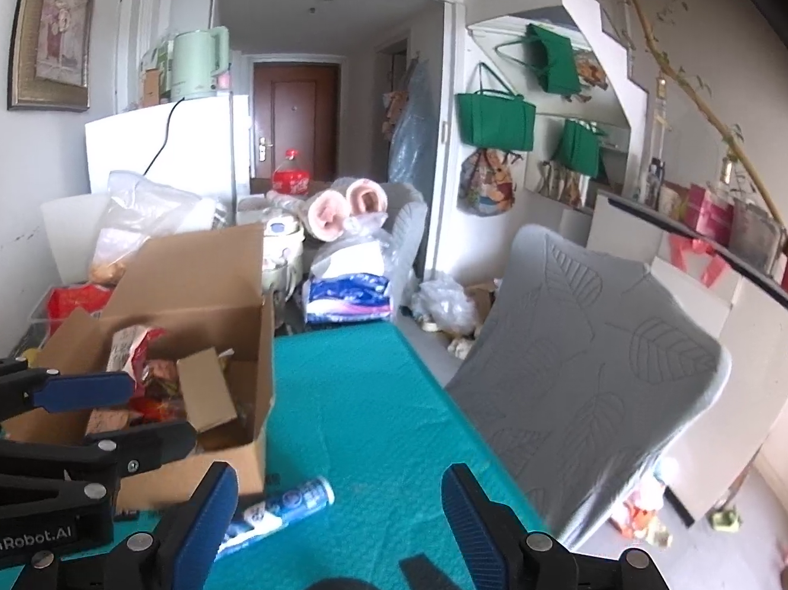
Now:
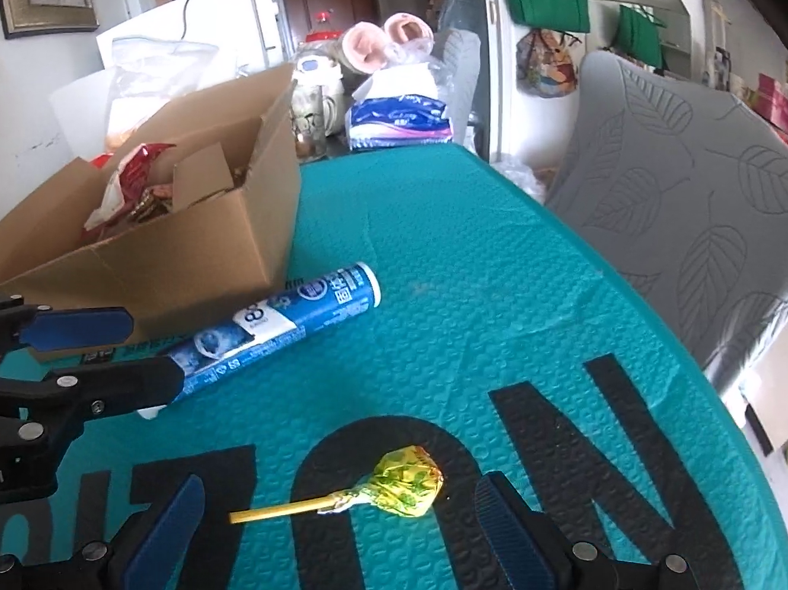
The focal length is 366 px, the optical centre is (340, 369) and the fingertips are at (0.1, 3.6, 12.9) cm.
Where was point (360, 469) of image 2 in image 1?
out of view
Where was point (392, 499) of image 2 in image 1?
out of view
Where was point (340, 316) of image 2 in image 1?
[309, 513]
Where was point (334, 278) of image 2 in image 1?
[306, 491]
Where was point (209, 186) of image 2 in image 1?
[216, 409]
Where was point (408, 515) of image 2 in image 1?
out of view
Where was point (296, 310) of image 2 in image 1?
[283, 513]
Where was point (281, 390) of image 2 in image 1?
[275, 560]
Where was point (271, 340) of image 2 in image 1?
[268, 531]
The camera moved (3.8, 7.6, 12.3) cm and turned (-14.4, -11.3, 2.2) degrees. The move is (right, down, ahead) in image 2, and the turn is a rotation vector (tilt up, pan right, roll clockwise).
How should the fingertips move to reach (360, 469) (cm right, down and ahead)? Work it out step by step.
Match in image 1: out of view, so can't triangulate
Depth by eye: about 15.1 cm
Right of the camera: about 0.9 cm
Down from the camera: about 4.3 cm
From the fingertips = (right, down, depth) - fingertips = (0.9, 4.3, 15.1) - (0.1, 3.6, 12.9) = (0.8, 0.7, 2.2) cm
Is that point where the fingertips would close? no
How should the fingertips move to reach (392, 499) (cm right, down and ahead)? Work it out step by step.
Match in image 1: out of view, so can't triangulate
Depth by eye: about 12.2 cm
Right of the camera: about 1.8 cm
Down from the camera: about 4.6 cm
From the fingertips = (right, down, depth) - fingertips = (1.8, 4.6, 12.2) - (0.1, 3.6, 12.9) = (1.7, 1.0, -0.7) cm
Is that point where the fingertips would close? yes
